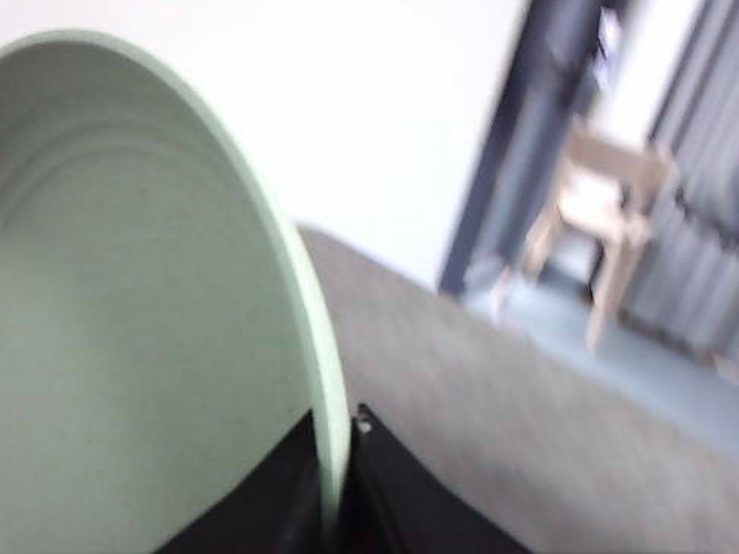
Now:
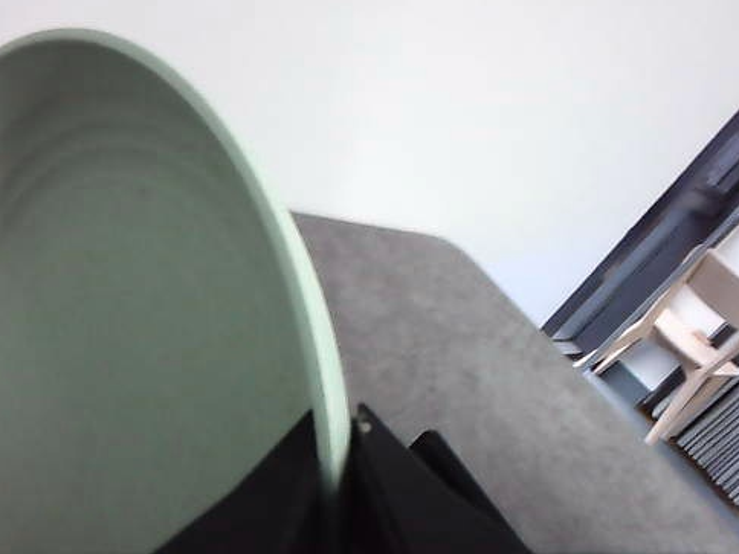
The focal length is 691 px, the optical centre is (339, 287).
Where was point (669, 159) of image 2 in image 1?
[485, 62]
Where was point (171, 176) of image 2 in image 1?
moved
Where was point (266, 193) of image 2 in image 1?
moved
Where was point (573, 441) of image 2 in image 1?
[451, 364]
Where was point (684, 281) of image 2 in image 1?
[568, 157]
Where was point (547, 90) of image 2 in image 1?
[325, 46]
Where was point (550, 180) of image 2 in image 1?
[374, 125]
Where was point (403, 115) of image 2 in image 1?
hidden
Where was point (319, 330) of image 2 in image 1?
moved
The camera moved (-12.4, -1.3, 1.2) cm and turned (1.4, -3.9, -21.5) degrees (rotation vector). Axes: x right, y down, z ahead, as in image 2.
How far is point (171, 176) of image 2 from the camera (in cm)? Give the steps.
Match in image 1: it moved, so can't triangulate
Depth ≈ 17.4 cm
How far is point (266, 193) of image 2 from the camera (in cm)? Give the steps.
Match in image 1: it moved, so can't triangulate
Depth ≈ 12.6 cm
